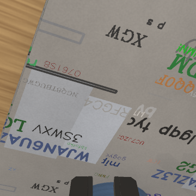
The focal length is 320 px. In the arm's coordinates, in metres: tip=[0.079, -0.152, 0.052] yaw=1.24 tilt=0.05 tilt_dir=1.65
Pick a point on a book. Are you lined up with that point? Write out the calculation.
Book: pixel (134, 99)
Going straight down, the gripper lands at: (94, 94)
Error right in the image ≈ 0.017 m
Error up in the image ≈ -0.004 m
Image right, in the arm's axes = (cos(yaw), sin(yaw)) = (cos(1.24), sin(1.24)) = (0.325, 0.946)
Image up, in the arm's axes = (-sin(yaw), cos(yaw)) = (-0.946, 0.325)
Move = error right × image right + error up × image up = 0.017 × (0.325, 0.946) + (-0.004) × (-0.946, 0.325) = (0.009, 0.015) m
Goal = tip + move = (0.079, -0.152) + (0.009, 0.015) = (0.088, -0.137) m
Distance to move = √(0.009² + 0.015²) = 0.017 m
Lined up (within 0.02 m)? 0.017 < 0.02, so yes
